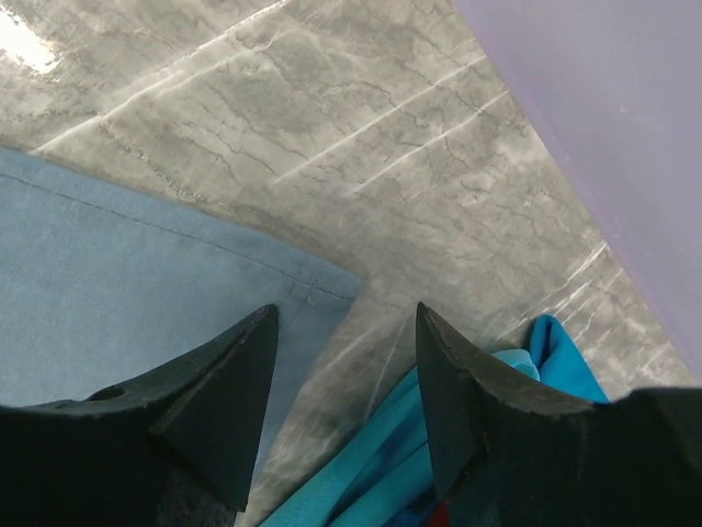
the teal cloth at [378, 474] side relative to gripper (left/right): right
